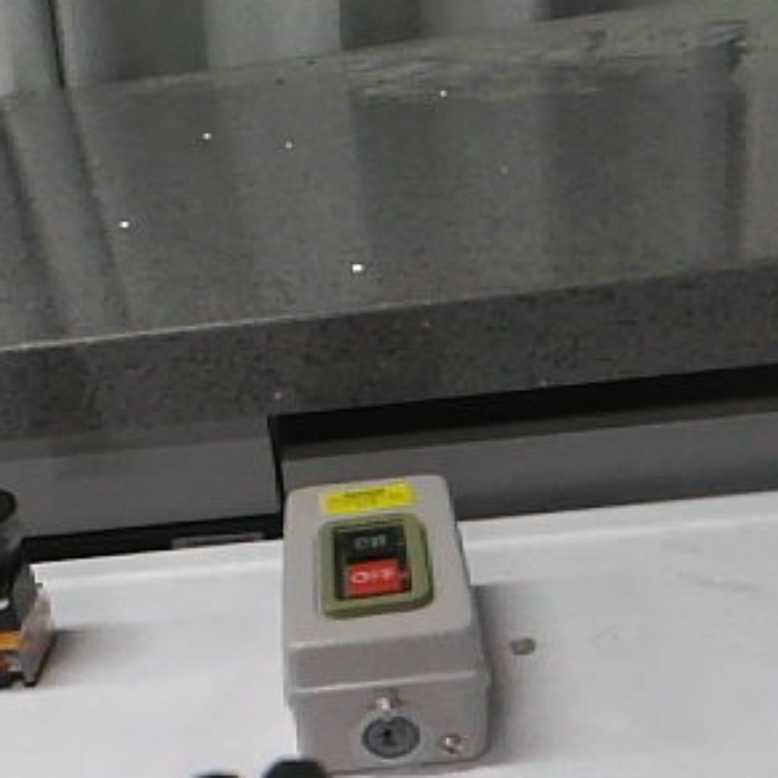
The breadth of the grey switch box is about 5.5 cm.
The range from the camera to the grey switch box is 37.5 cm.
